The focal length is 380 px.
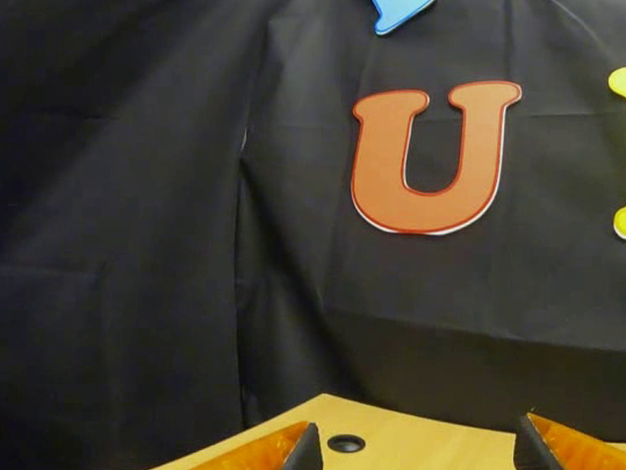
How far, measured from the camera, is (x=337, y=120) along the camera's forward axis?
2.186 ft

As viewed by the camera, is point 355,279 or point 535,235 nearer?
point 535,235

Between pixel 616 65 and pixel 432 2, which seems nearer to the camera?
pixel 616 65

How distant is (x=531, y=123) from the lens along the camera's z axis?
0.45 meters

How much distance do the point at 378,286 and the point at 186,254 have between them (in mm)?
394

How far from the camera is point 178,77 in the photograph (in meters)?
0.68

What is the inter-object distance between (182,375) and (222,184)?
45.0cm

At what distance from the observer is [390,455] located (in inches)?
17.01

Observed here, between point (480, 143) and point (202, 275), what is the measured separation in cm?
58.6

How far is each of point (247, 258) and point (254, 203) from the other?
12.7 centimetres

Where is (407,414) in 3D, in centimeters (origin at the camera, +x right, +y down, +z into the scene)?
(14.3, 34.9, 55.4)

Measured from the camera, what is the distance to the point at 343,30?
0.69 m

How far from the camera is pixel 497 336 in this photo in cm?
44.6

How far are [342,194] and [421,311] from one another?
26.6cm

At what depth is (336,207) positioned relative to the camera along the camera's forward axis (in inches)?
25.71

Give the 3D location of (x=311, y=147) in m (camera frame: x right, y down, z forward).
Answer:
(-0.009, -0.186, 0.689)

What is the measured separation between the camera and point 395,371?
0.56m

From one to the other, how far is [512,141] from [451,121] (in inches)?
4.40

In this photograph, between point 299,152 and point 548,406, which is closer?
point 548,406

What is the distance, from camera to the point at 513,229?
44.9 cm

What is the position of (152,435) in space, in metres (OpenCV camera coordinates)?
(-0.385, 0.450, 0.640)
